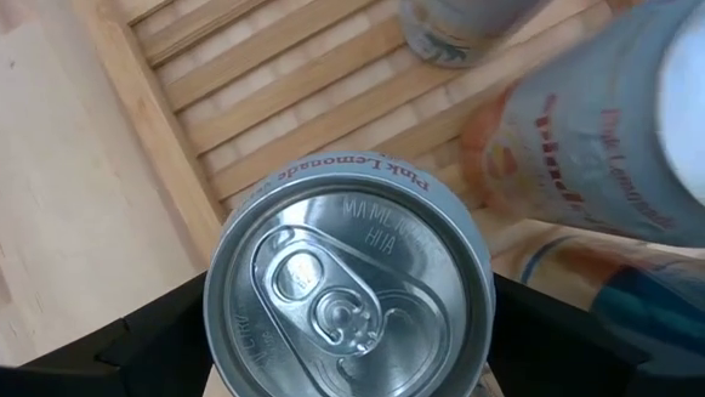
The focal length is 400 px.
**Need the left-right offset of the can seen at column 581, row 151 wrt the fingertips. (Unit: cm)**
5.8cm right, approximately.

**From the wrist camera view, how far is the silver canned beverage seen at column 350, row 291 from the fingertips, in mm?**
The silver canned beverage seen at column 350, row 291 is 29mm away.

